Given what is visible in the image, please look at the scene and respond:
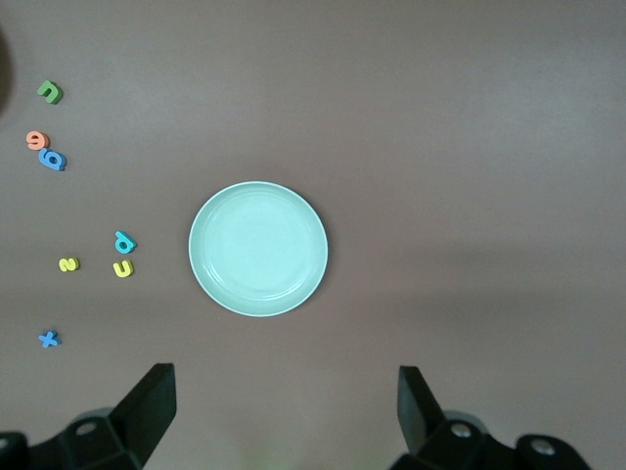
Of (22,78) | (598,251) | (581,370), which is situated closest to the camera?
(22,78)

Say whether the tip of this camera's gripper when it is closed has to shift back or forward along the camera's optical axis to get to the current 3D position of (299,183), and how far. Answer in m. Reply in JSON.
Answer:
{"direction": "forward", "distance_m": 0.384}

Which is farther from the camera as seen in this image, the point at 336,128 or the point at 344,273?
the point at 344,273

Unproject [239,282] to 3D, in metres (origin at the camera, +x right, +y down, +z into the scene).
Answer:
(-0.115, 0.069, 0.570)

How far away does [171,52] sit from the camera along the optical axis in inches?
20.23

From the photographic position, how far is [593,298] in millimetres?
579

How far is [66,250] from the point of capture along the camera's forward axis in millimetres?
570

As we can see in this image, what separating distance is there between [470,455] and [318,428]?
23.38 inches

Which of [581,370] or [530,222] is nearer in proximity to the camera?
[530,222]

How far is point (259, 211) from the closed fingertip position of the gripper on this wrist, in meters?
0.402

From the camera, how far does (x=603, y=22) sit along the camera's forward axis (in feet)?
1.654

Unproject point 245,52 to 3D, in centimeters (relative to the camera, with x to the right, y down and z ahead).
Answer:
(-9.5, -25.1, 51.3)

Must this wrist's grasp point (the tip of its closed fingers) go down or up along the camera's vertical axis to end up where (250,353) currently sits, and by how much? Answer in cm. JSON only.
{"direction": "down", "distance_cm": 12.7}

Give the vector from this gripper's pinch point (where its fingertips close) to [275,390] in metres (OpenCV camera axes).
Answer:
(-0.054, 0.190, 0.449)

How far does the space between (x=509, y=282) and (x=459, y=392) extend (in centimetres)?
19.6

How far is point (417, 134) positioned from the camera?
21.01 inches

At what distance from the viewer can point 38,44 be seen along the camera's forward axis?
1.682 ft

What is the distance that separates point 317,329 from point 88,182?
1.329 ft

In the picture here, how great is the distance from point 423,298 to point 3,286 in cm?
64.9

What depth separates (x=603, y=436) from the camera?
2.047 feet

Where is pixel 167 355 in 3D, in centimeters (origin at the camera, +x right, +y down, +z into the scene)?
(-23.7, 19.1, 60.3)

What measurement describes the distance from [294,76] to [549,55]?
1.144ft

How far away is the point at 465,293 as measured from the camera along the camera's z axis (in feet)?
1.899

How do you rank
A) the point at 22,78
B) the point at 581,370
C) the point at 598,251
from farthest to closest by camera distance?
the point at 581,370, the point at 598,251, the point at 22,78

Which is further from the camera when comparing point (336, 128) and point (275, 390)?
point (275, 390)

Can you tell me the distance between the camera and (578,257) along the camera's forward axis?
56.7cm

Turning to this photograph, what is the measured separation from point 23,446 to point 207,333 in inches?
19.66
